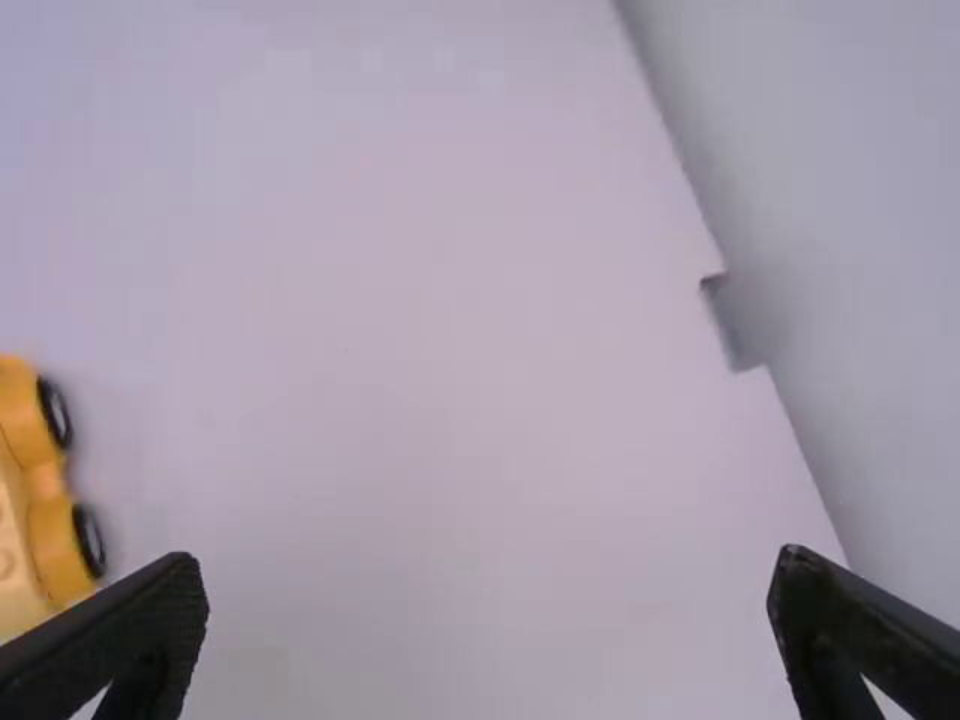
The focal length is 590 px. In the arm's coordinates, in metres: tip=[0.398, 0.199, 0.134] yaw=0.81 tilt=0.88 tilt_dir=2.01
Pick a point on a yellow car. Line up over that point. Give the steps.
Yellow car: pixel (51, 546)
Spot straight below the gripper: (323, 581)
Offset right in the picture ≈ -0.092 m
Offset up in the picture ≈ 0.011 m
Picture right, in the arm's axes = (cos(yaw), sin(yaw)) = (cos(0.81), sin(0.81)) = (0.689, 0.724)
Picture up, in the arm's axes = (-sin(yaw), cos(yaw)) = (-0.724, 0.689)
Move = offset right × picture right + offset up × picture up = -0.092 × (0.689, 0.724) + 0.011 × (-0.724, 0.689) = (-0.071, -0.059) m
Goal = tip + move = (0.398, 0.199) + (-0.071, -0.059) = (0.327, 0.140) m
Length of the move = √((-0.071)² + (-0.059)²) = 0.092 m
Lined up already (within 0.02 m)? 0.092 ≥ 0.02, so no
